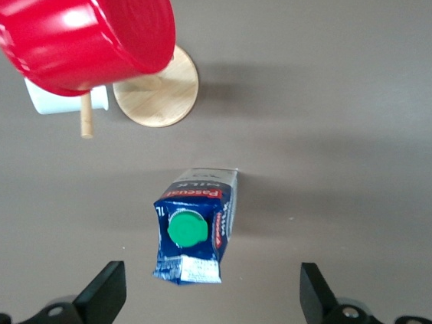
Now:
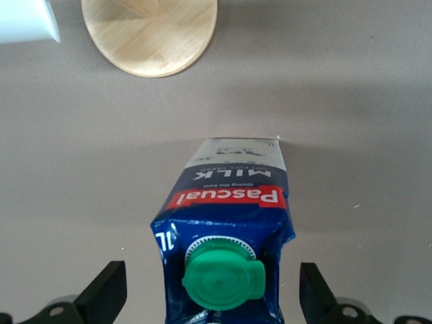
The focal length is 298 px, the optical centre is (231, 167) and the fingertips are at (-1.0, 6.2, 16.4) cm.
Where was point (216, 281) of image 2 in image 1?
[183, 230]
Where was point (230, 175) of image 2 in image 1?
[196, 185]
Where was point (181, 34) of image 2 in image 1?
[175, 101]
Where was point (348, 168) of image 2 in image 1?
[284, 192]
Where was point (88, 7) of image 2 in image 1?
[117, 83]
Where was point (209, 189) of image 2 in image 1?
[184, 190]
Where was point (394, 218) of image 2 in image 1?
[318, 228]
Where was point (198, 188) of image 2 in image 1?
[178, 190]
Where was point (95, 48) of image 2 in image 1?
[118, 107]
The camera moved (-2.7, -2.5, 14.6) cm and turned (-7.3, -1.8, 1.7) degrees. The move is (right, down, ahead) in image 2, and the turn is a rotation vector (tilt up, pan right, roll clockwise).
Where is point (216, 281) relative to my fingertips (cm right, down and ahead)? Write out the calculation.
In image 1: (183, 230)
Lens distortion: small
Corrected for the turn = (183, 230) rotated by (7.3, 1.8, -1.7) degrees = (195, 192)
Disparity in y = 192 - 281 = -89 px
Pixels from centre = 192 - 167 = 25 px
Depth = (focal length * move down - pixels from centre * move ahead) / disparity = (298 * (-2.5) - 25 * 14.6) / (-89) = (-745 - 365) / (-89) = -1110 / (-89) = 12.5 cm
Right of the camera = (x - centre x) * depth / focal length = (216 - 231) * 12.5 / 298 = -0.6 cm
Down from the camera = (y - centre y) * depth / focal length = (281 - 167) * 12.5 / 298 = 4.8 cm
Offset = (right, down, depth) - fingertips = (-0.6, 4.8, 12.5) - (-1.0, 6.2, 16.4) = (0.4, -1.4, -3.9) cm
If I closed now, would that point be between the fingertips? maybe
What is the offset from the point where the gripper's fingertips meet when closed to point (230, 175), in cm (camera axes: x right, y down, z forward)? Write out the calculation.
In image 1: (196, 185)
Lens distortion: small
Corrected for the turn = (196, 185) rotated by (7.3, 1.8, -1.7) degrees = (205, 148)
Disparity in y = 148 - 175 = -27 px
Pixels from centre = 148 - 167 = -19 px
Depth = (focal length * move down - pixels from centre * move ahead) / disparity = (298 * (-2.5) - (-19) * 14.6) / (-27) = (-745 - (-277.4)) / (-27) = -467.6 / (-27) = 17.3 cm
Right of the camera = (x - centre x) * depth / focal length = (230 - 231) * 17.3 / 298 = -0.1 cm
Down from the camera = (y - centre y) * depth / focal length = (175 - 167) * 17.3 / 298 = 0.5 cm
Offset = (right, down, depth) - fingertips = (-0.1, 0.5, 17.3) - (-1.0, 6.2, 16.4) = (0.9, -5.7, 0.9) cm
If I closed now, would that point be between the fingertips? no
